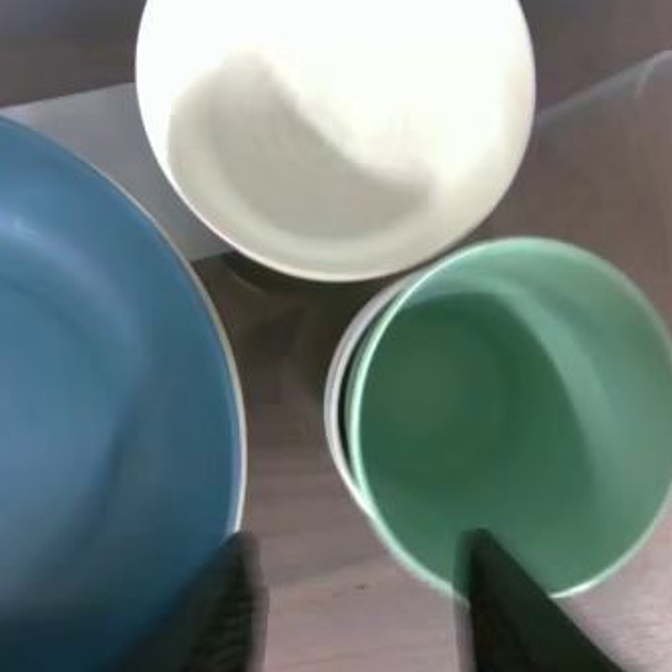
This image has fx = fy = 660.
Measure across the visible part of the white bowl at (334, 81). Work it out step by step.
Real span ≈ 12.0 cm
Edge pixels: (145, 125), (530, 125)
Span in the image = 530 - 145 = 385 px
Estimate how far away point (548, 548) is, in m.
0.16
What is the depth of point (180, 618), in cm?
6.8
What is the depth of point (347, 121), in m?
0.24
